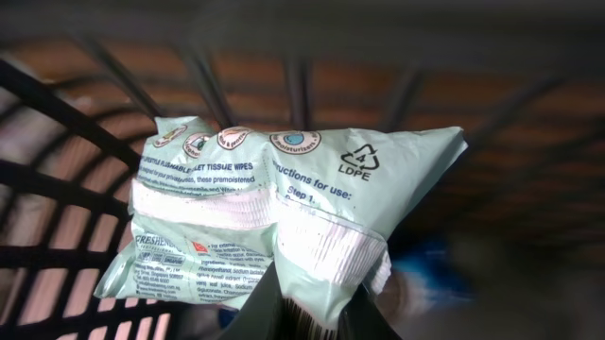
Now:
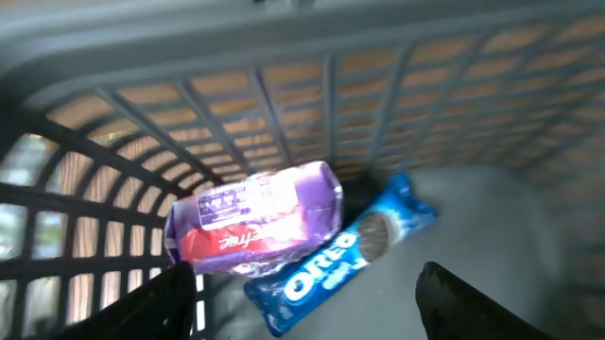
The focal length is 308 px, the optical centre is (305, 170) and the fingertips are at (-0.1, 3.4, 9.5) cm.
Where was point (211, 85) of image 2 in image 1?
[233, 72]
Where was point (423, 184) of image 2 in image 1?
[459, 251]
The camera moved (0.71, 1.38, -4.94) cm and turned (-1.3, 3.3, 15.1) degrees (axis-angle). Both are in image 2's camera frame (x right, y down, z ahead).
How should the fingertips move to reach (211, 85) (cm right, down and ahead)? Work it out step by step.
Match in image 1: (233, 72)
Lens distortion: small
With the camera's turn undone = (233, 72) rotated by (1.3, -3.3, -15.1) degrees = (189, 88)
Disparity in x = 189 - 211 = -22 px
Pixels from centre = 189 - 305 = -116 px
Depth = (focal length * move right - pixels from centre * move ahead) / disparity = (308 * 0.71 - (-116) * (-4.94)) / (-22) = (218.68 - 573.04) / (-22) = -354.36 / (-22) = 16.1 cm
Right of the camera = (x - centre x) * depth / focal length = (211 - 305) * 16.1 / 308 = -4.9 cm
Down from the camera = (y - centre y) * depth / focal length = (85 - 170) * 16.1 / 308 = -4.4 cm
Offset = (right, down, depth) - fingertips = (-4.9, -4.4, 16.1) - (-0.1, 3.4, 9.5) = (-4.8, -7.8, 6.6) cm
Would the fingertips close on that exact spot? no
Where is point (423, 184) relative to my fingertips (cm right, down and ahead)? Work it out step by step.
Match in image 1: (459, 251)
Lens distortion: small
With the camera's turn undone = (459, 251) rotated by (1.3, -3.3, -15.1) degrees = (451, 202)
Disparity in x = 451 - 423 = 28 px
Pixels from centre = 451 - 305 = 146 px
Depth = (focal length * move right - pixels from centre * move ahead) / disparity = (308 * 0.71 - 146 * (-4.94)) / 28 = (218.68 - (-721.24)) / 28 = 939.92 / 28 = 33.6 cm
Right of the camera = (x - centre x) * depth / focal length = (423 - 305) * 33.6 / 308 = 12.9 cm
Down from the camera = (y - centre y) * depth / focal length = (184 - 170) * 33.6 / 308 = 1.5 cm
Offset = (right, down, depth) - fingertips = (12.9, 1.5, 33.6) - (-0.1, 3.4, 9.5) = (13.0, -1.9, 24.1) cm
Would the fingertips close on that exact spot? no
